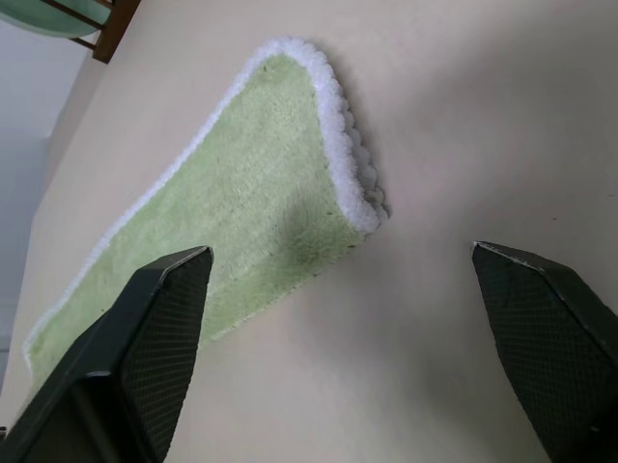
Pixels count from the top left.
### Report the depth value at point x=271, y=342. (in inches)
6 in, roughly.

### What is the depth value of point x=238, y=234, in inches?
That's 6 in.

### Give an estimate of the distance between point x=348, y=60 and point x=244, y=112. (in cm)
About 6 cm apart.

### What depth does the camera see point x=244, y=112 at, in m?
0.17 m.

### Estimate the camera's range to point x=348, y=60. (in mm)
The camera is 138 mm from point x=348, y=60.

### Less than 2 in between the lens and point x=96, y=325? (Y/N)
N

